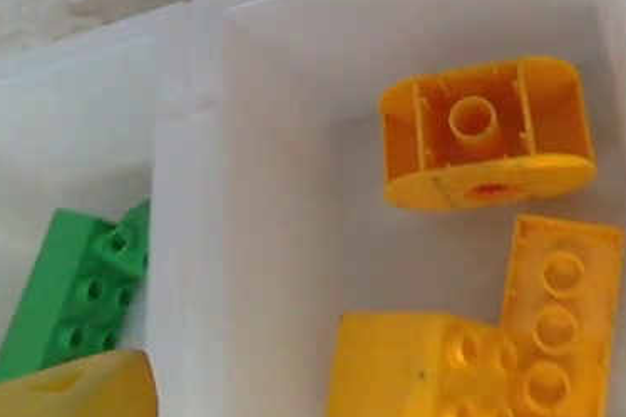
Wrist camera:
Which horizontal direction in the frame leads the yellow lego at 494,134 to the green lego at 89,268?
Left
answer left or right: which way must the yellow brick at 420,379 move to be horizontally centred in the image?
Left
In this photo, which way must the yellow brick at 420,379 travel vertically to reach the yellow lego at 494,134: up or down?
Up
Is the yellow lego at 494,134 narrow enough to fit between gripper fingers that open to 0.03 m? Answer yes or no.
No
